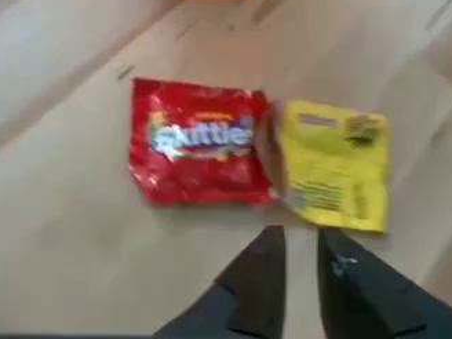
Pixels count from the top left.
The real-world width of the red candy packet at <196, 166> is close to 3 in.
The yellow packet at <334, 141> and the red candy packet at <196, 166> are 3 in apart.
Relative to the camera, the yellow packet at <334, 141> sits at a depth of 10 in.
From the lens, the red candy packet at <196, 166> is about 9 in away.
